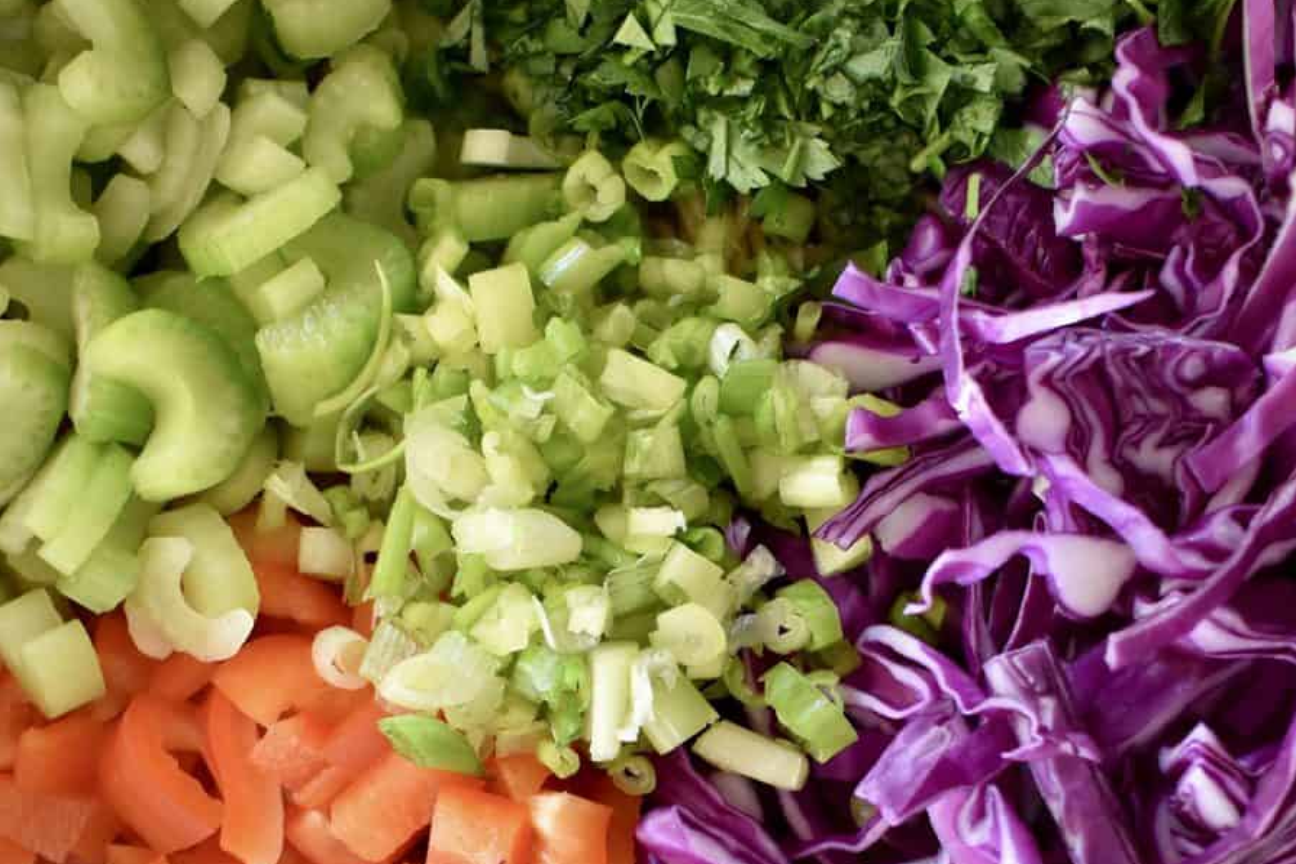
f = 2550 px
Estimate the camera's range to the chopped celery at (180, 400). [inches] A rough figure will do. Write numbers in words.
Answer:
twelve inches
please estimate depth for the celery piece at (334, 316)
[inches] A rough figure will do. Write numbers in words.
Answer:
thirteen inches
